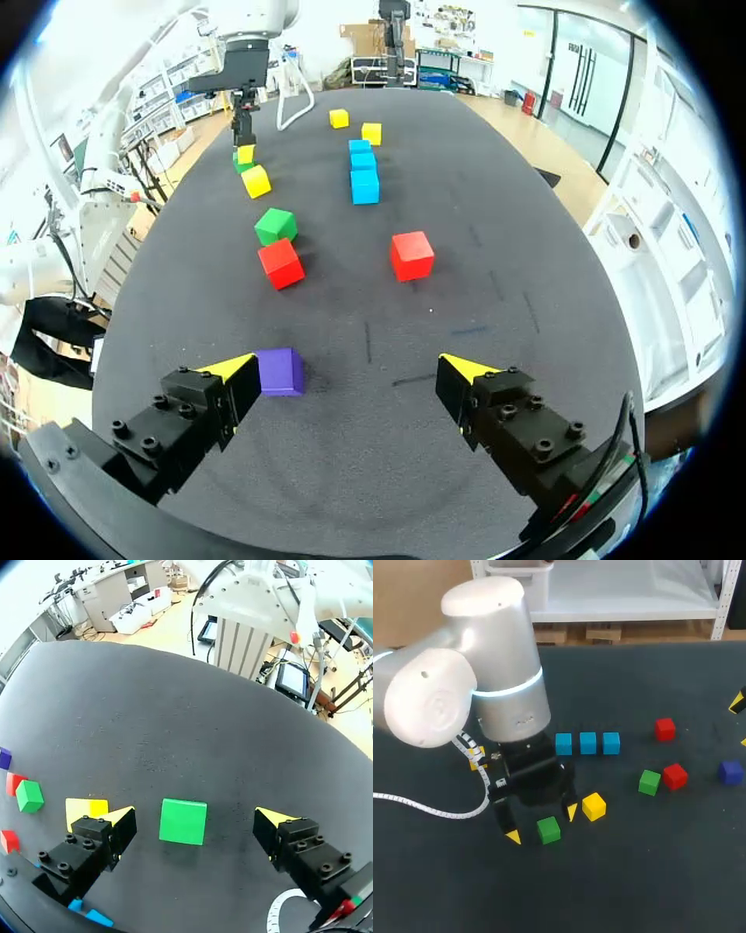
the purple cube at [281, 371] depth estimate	14.8 centimetres
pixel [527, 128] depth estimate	232.7 centimetres
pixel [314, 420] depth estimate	15.5 centimetres
